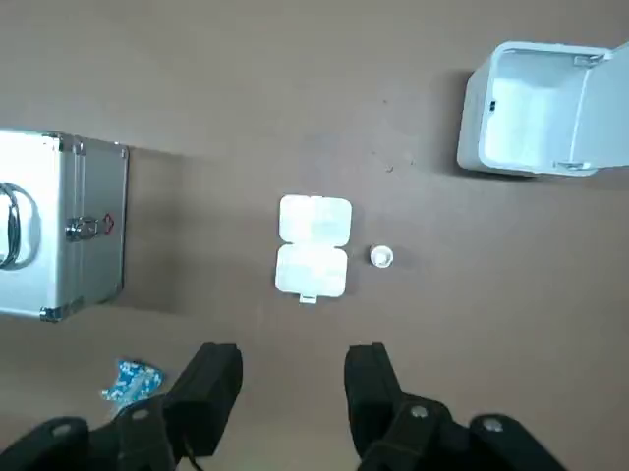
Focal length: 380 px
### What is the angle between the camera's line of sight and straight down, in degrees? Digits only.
9

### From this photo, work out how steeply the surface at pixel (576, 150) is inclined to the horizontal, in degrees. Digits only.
89

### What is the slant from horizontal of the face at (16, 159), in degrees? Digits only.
1

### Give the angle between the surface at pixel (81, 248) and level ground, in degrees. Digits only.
90

